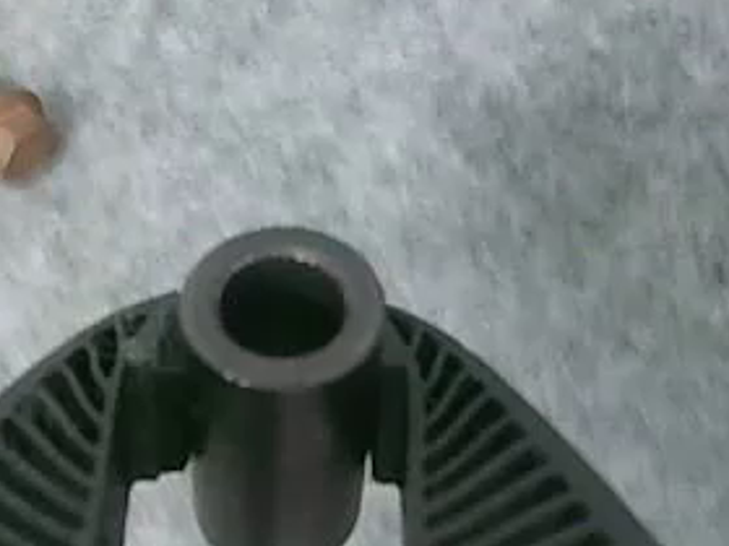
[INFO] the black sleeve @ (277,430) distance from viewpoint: 10.6 cm.
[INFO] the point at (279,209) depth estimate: 22.6 cm.
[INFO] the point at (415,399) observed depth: 11.2 cm.
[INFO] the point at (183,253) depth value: 22.7 cm.
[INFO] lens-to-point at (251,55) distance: 23.2 cm.
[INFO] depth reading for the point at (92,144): 23.3 cm.
